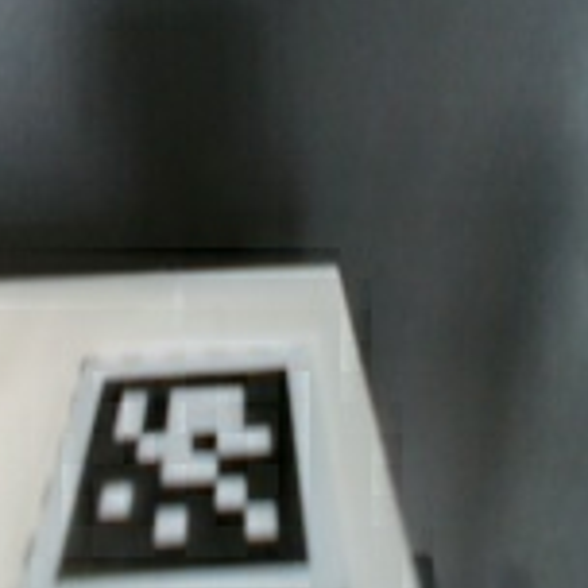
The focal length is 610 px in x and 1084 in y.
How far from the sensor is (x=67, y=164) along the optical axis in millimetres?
90

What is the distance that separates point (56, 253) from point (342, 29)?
0.157 ft

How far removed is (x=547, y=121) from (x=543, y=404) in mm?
28

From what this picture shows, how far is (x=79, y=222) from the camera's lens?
9.2cm

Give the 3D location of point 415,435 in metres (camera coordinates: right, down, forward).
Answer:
(0.021, 0.014, 0.106)

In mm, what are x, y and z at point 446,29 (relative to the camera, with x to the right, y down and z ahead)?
(23, -22, 93)

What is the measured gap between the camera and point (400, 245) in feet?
0.324

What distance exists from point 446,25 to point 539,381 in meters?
0.039

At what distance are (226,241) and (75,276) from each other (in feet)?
0.079

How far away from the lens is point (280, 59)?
9.1 cm

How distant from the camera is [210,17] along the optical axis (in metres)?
0.088

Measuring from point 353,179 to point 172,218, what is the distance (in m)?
0.029

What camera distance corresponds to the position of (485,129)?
96 mm

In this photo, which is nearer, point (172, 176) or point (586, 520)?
point (172, 176)

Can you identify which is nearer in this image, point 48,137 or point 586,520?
point 48,137

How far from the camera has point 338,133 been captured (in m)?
0.094

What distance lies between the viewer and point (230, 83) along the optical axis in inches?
3.57

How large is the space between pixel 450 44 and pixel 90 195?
56 millimetres

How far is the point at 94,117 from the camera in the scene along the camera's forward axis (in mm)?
89

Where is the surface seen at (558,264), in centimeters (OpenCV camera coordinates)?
(4.3, -0.3, 10.2)
